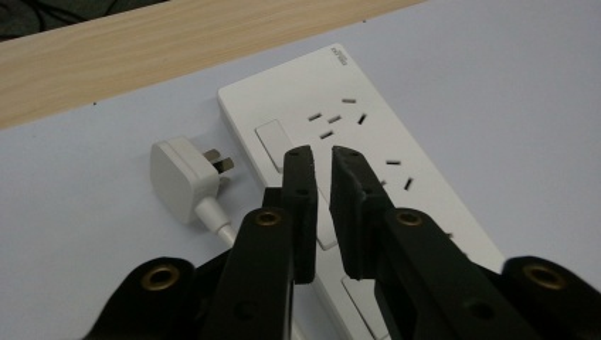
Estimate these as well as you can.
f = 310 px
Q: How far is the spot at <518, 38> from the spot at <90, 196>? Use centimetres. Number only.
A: 32.3
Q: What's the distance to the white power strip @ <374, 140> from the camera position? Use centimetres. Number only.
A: 16.8
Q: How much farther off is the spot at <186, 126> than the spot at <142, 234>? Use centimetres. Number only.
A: 2.6
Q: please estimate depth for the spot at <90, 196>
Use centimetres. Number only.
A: 17.0
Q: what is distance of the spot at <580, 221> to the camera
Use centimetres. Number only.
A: 18.5
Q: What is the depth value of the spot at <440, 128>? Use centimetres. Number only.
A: 20.5
